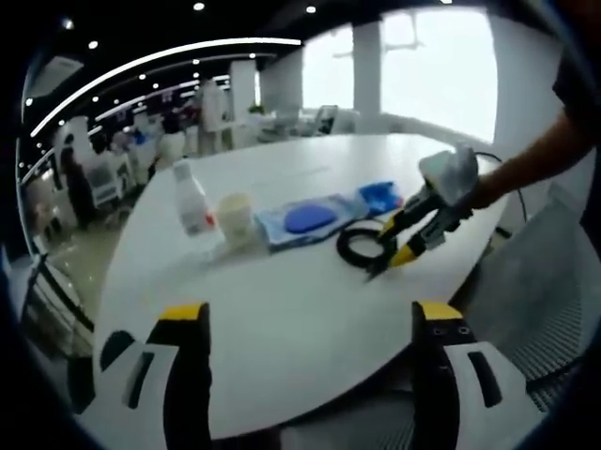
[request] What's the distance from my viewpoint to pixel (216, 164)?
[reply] Roughly 83.7 centimeters from the viewpoint.
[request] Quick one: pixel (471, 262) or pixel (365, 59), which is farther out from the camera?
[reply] Pixel (365, 59) lies farther out.
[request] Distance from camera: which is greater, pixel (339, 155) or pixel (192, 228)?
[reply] The farther one is pixel (339, 155).
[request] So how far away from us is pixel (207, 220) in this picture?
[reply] The depth is 28.5 centimeters.
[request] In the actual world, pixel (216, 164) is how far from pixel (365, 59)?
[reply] Roughly 300.8 centimeters.
